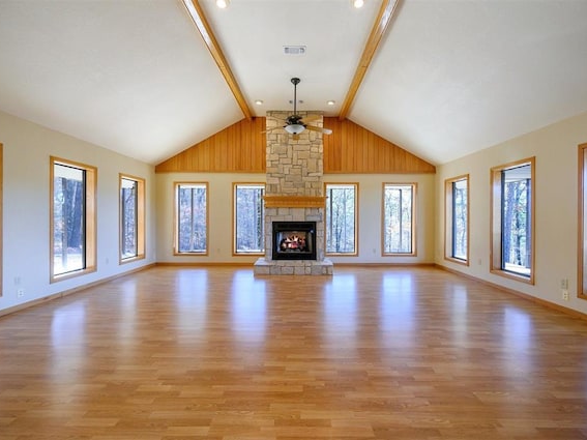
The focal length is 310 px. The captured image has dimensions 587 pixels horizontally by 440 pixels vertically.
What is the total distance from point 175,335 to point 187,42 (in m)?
3.80

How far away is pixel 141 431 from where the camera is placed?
70.8 inches

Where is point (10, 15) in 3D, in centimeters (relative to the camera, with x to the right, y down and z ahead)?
(-267, -194, 298)

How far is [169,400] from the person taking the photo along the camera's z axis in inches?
82.5

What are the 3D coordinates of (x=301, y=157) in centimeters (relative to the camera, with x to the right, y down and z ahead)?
(20, -147, 730)

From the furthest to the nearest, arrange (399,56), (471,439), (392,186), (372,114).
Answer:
(392,186), (372,114), (399,56), (471,439)

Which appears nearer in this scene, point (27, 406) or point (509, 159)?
point (27, 406)

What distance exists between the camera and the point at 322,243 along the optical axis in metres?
7.19

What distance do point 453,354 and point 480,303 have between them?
216cm

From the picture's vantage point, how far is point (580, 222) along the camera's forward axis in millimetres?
3850

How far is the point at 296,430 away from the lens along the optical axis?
5.88 ft

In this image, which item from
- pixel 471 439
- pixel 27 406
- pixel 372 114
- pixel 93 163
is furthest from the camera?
pixel 372 114

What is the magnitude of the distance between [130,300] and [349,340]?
134 inches

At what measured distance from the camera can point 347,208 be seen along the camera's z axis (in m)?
8.25

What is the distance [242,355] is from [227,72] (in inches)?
180

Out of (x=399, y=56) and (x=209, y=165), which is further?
(x=209, y=165)

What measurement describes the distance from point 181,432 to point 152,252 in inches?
274

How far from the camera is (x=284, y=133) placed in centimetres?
732

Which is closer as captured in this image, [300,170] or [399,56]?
[399,56]

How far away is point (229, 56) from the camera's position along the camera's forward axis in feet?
16.3

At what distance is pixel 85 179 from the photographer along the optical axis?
5833 millimetres

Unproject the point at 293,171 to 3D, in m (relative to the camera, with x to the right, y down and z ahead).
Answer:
(0.01, -1.15, 7.29)

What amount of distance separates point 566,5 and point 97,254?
748 cm
